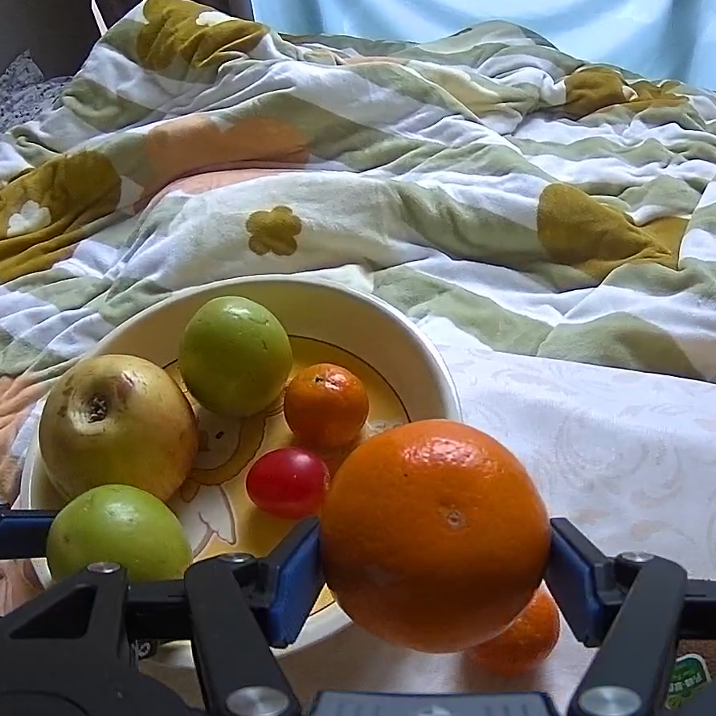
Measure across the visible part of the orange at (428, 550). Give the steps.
Actual span ≈ 4.9 cm
Edge pixels: (395, 643), (473, 428)
Span in the image = √((473 − 395)² + (643 − 428)²) = 229 px
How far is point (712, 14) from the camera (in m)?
1.04
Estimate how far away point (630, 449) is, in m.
0.26
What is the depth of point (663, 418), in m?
0.28
